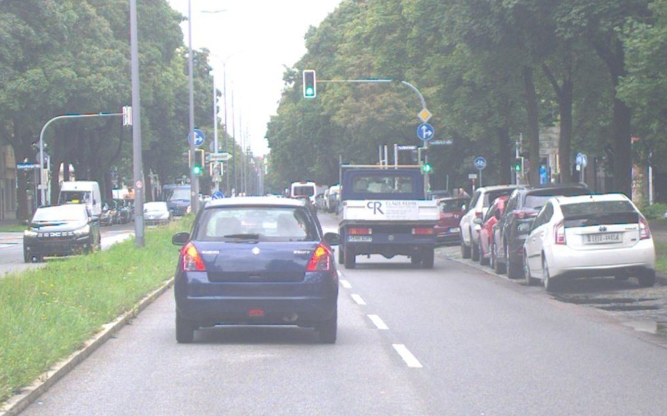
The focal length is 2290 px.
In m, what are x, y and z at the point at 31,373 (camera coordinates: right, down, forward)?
(-2.15, 1.17, 16.24)

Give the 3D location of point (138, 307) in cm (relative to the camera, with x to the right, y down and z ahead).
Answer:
(-227, 116, 2662)

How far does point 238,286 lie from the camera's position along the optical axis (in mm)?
22456

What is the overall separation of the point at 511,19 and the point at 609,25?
2623 mm

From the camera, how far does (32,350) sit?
52.9ft

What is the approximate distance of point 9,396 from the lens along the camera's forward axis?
14.8 metres

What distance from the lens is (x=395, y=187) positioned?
1985 inches

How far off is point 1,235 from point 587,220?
1780 inches

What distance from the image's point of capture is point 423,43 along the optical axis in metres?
70.6

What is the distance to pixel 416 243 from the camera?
49300 millimetres

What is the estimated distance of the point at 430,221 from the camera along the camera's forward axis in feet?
154

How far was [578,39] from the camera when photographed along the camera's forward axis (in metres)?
48.7

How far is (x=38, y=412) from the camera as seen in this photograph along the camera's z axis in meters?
15.4

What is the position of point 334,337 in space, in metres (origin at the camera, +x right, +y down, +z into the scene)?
(0.01, 1.36, 24.32)
